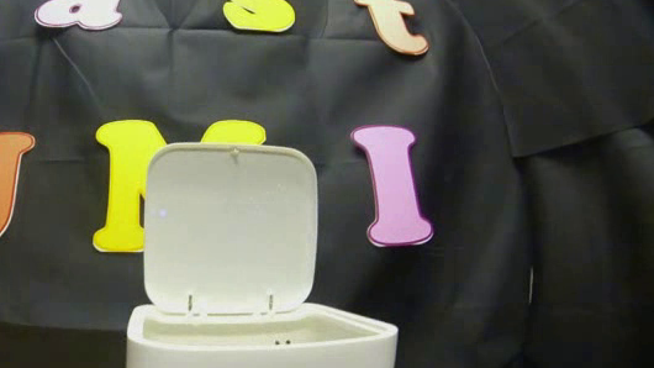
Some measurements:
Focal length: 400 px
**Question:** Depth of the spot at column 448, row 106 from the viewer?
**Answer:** 95.7 cm.

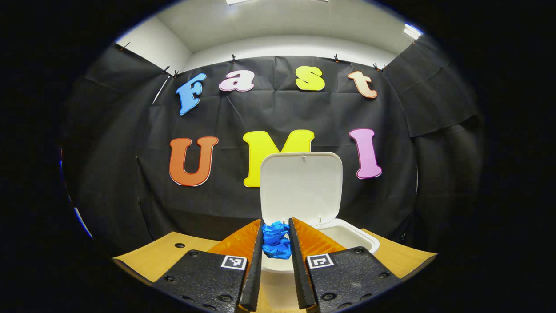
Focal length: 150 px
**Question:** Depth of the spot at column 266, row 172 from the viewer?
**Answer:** 28.6 cm.

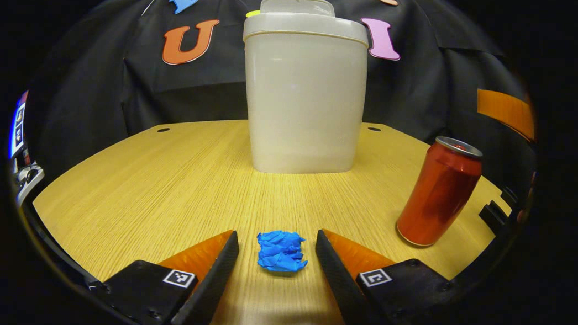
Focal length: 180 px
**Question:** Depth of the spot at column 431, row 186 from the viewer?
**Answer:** 11.8 cm.

